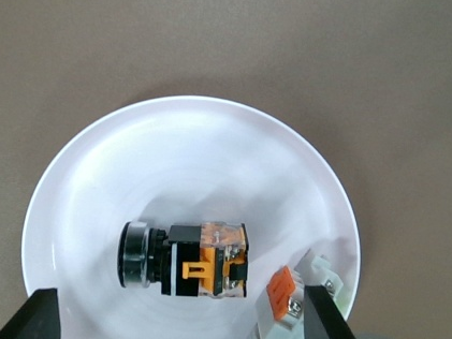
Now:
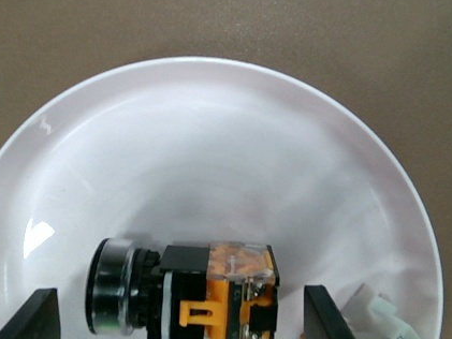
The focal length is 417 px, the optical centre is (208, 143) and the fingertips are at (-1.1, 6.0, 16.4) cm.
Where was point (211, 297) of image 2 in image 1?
[203, 259]
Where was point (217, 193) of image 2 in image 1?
[206, 187]
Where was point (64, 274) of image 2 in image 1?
[97, 248]
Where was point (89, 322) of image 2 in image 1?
[121, 279]
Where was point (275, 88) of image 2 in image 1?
[246, 116]
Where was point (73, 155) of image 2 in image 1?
[101, 162]
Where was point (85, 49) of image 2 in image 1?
[106, 85]
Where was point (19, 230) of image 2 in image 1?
[63, 217]
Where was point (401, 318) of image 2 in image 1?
[332, 270]
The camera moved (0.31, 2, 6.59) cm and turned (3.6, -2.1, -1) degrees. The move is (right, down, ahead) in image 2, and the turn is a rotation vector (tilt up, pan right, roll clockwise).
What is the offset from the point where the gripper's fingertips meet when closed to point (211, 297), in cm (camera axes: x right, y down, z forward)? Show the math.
In image 1: (203, 259)
Lens distortion: small
With the camera's turn undone = (203, 259) rotated by (-3.6, 2.1, 1) degrees = (216, 288)
Parallax in y = 288 - 297 = -9 px, too small to triangulate
Depth ≈ 14.2 cm
Right of the camera = (x - centre x) × depth / focal length = (211 - 208) × 14.2 / 417 = 0.1 cm
Down from the camera = (y - centre y) × depth / focal length = (297 - 143) × 14.2 / 417 = 5.2 cm
Offset = (right, down, depth) - fingertips = (0.1, 5.2, 14.2) - (-1.1, 6.0, 16.4) = (1.2, -0.8, -2.2) cm
Is that point where the fingertips would close? yes
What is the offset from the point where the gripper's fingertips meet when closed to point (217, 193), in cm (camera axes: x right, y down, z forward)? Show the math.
In image 1: (206, 187)
Lens distortion: small
With the camera's turn undone = (206, 187) rotated by (-3.6, 2.1, 1) degrees = (220, 214)
Parallax in y = 214 - 193 = 21 px
Pixels from centre = 214 - 143 = 71 px
Depth = (focal length × move down - pixels from centre × move ahead) / parallax = (417 × 2 - 71 × 6.59) / 21 = (834 - 467.89) / 21 = 366.11 / 21 = 17.4 cm
Right of the camera = (x - centre x) × depth / focal length = (217 - 208) × 17.4 / 417 = 0.4 cm
Down from the camera = (y - centre y) × depth / focal length = (193 - 143) × 17.4 / 417 = 2.1 cm
Offset = (right, down, depth) - fingertips = (0.4, 2.1, 17.4) - (-1.1, 6.0, 16.4) = (1.5, -3.9, 1.0) cm
Is that point where the fingertips would close? no
